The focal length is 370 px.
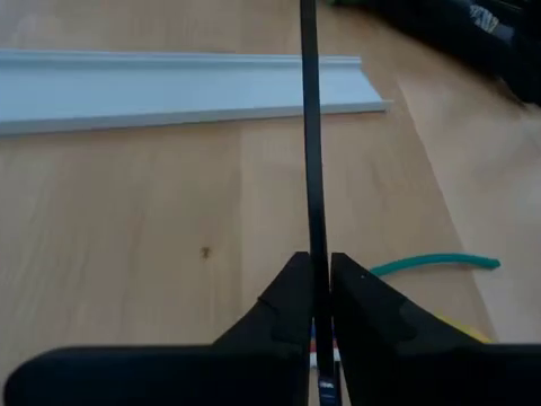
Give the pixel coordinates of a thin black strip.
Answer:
(310, 147)

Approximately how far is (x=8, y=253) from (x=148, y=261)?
1.97 inches

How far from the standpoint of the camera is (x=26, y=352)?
0.407ft

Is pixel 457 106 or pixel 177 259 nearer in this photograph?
pixel 177 259

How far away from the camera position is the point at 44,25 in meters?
0.23

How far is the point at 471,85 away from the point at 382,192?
0.20 m

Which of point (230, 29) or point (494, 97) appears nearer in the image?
point (230, 29)

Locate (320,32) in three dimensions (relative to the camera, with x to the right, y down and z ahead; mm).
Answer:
(43, -147, 312)

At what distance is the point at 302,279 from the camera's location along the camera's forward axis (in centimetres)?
8.5

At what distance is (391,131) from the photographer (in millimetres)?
254

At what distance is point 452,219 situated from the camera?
0.705ft

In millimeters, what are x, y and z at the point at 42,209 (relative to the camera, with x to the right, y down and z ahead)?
(-95, 3, 156)

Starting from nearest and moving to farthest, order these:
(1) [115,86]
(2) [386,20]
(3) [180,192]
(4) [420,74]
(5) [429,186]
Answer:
1. (3) [180,192]
2. (1) [115,86]
3. (5) [429,186]
4. (4) [420,74]
5. (2) [386,20]

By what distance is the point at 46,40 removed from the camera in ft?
0.72

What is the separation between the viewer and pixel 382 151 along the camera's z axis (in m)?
0.24

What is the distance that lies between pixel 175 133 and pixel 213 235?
6.7cm

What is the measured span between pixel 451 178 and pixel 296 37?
16.5 cm

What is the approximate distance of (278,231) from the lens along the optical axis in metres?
0.18
